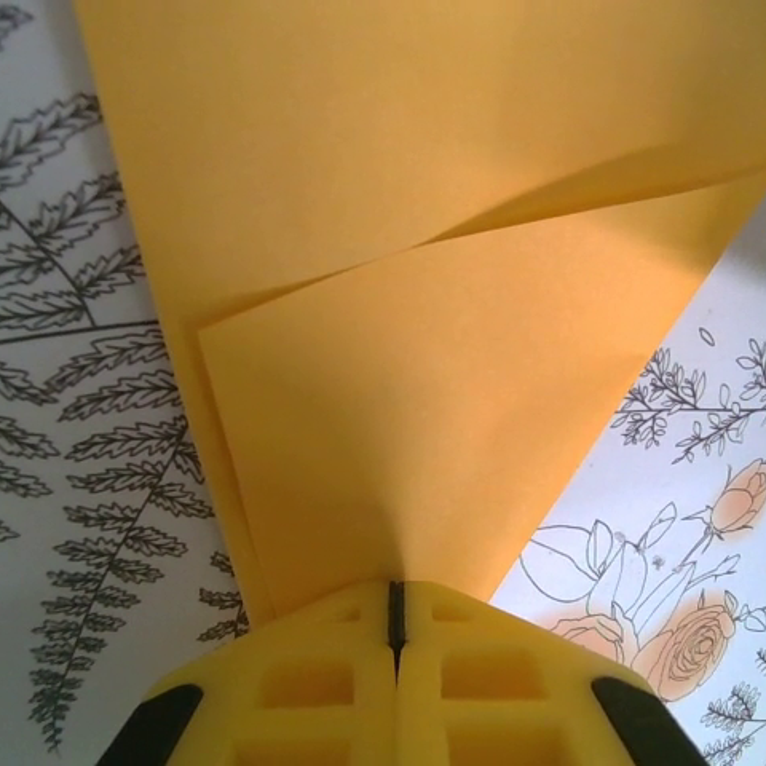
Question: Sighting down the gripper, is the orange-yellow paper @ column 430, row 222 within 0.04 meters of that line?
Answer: No.

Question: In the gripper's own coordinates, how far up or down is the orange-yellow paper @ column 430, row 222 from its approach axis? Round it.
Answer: Up by 0.06 meters.

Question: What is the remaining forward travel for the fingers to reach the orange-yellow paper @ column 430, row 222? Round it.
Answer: 0.01 meters.

